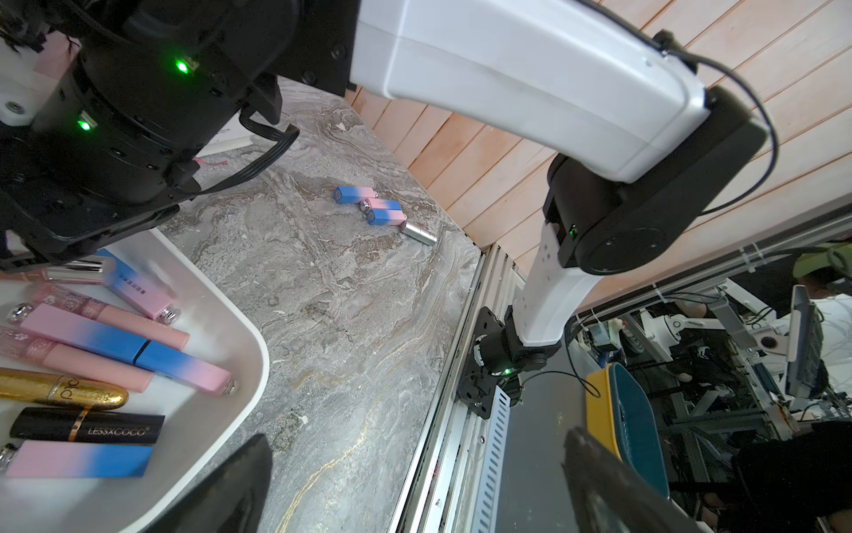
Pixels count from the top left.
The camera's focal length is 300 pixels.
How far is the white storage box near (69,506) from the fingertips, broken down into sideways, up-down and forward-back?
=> left by 24.6 centimeters, then down by 14.3 centimeters, then forward by 5.5 centimeters
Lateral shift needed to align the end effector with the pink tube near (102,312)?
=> left by 26.1 centimeters
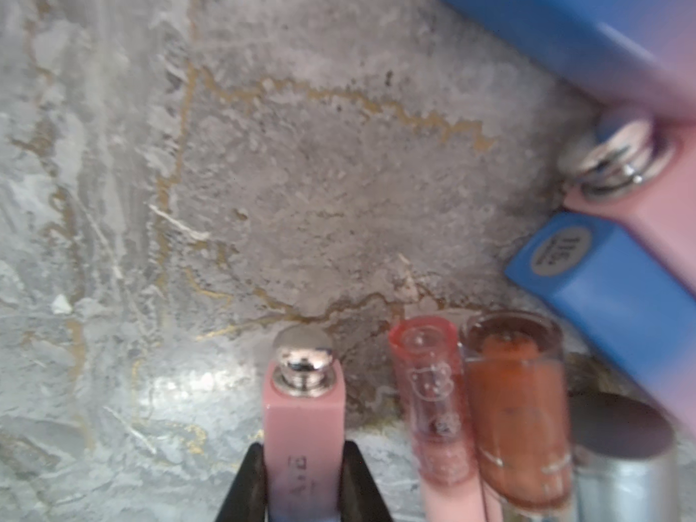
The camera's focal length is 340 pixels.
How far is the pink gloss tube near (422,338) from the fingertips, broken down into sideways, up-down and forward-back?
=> right by 3.0 centimeters, then up by 3.4 centimeters, then forward by 0.9 centimeters
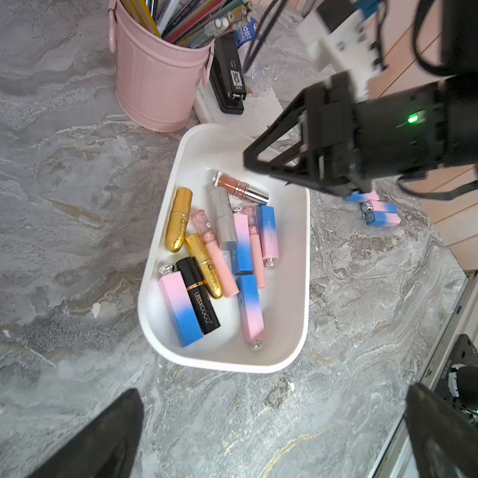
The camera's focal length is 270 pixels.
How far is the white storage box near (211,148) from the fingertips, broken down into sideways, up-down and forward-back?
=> left by 7.6 centimeters, then up by 3.9 centimeters, then forward by 27.5 centimeters
